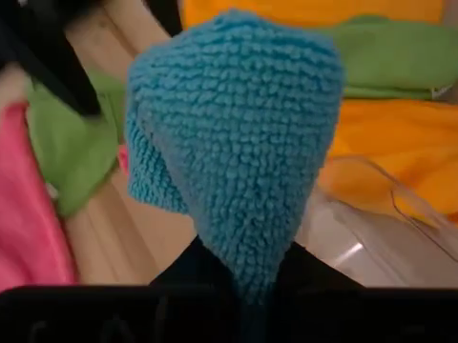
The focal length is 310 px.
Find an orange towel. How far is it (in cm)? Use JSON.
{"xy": [441, 144], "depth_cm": 28.5}
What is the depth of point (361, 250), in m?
0.291
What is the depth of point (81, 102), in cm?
13.0
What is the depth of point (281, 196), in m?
0.068
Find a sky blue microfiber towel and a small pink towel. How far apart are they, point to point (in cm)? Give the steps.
Sky blue microfiber towel: pixel (235, 87), depth ~ 6.4 cm
Small pink towel: pixel (6, 224), depth ~ 38.6 cm
Gap in the image plane ~ 27.8 cm
Depth gap = 38.6 - 6.4 = 32.2 cm
Distance = sqrt(gap in the image plane**2 + depth gap**2) = sqrt(27.8**2 + 32.2**2) = 42.5 cm
